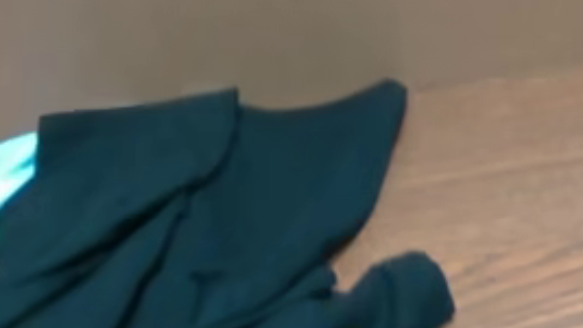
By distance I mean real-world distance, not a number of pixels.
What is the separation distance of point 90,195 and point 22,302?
0.113 metres

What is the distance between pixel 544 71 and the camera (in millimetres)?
567

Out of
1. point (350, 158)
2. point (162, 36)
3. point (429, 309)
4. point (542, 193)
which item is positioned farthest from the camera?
point (162, 36)

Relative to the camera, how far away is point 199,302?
0.366 m

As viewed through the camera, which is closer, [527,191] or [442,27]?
[527,191]

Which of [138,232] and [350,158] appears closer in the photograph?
[138,232]

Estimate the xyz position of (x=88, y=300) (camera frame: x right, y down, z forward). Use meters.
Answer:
(-0.103, 0.070, 0.370)

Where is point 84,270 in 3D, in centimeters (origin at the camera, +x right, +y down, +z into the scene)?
(-11.3, 5.9, 39.9)

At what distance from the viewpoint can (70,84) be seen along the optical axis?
61.7 centimetres

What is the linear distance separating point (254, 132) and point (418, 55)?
159mm

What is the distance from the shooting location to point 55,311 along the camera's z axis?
364mm

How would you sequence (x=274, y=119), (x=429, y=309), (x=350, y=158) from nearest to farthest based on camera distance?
(x=429, y=309) < (x=350, y=158) < (x=274, y=119)

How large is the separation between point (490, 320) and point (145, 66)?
38.0 centimetres

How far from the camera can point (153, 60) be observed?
601 mm

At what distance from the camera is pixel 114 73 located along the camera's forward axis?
2.002ft

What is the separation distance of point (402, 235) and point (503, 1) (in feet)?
0.822

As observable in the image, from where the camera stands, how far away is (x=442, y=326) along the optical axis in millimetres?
337

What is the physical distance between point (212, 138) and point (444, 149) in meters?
0.166

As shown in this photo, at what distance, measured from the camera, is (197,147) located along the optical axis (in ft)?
1.681

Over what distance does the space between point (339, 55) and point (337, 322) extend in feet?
1.037

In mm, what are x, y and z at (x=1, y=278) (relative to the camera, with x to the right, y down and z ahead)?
(-155, 62, 395)

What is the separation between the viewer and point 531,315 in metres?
0.330

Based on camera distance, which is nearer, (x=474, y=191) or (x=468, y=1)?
(x=474, y=191)
